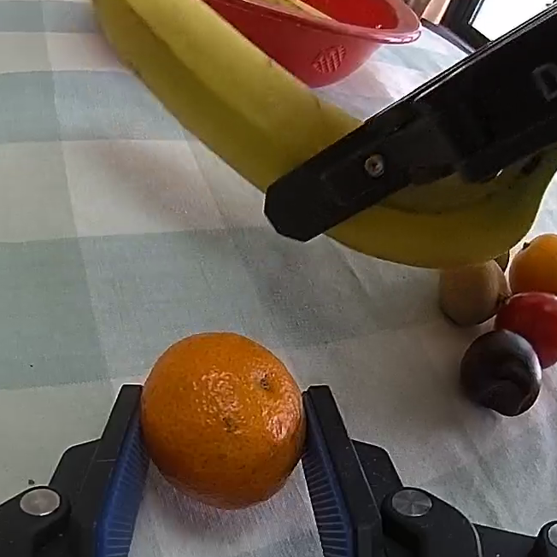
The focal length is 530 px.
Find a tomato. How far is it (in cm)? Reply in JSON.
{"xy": [536, 316], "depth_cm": 17.6}
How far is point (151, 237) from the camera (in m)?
0.183
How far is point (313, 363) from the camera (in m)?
0.164
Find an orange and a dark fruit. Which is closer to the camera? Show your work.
Orange: pixel (223, 424), depth ~ 9.9 cm
Dark fruit: pixel (498, 370), depth ~ 16.0 cm
Compare the depths: 9.9 < 16.0
Answer: orange
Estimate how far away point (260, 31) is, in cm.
23.7
